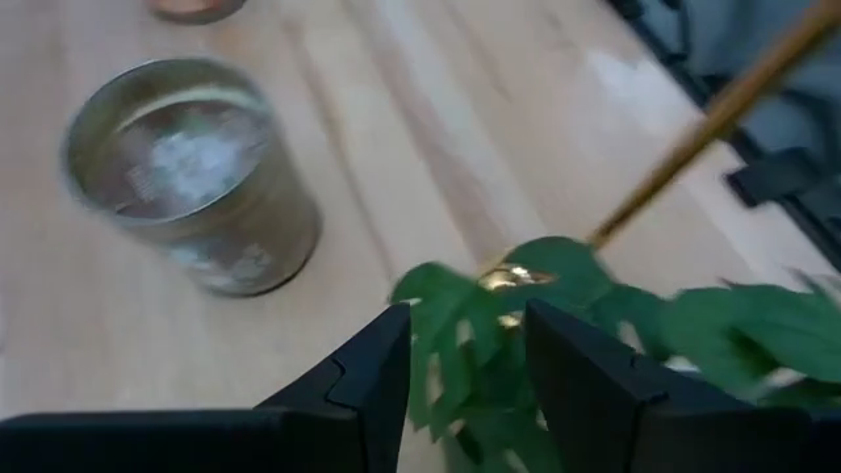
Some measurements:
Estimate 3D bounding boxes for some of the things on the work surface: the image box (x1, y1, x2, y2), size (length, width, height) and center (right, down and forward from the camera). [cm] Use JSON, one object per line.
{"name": "metal cup", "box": [62, 59, 321, 296], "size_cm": [8.0, 7.3, 8.7], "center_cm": [-9.4, -1.9, 19.8]}

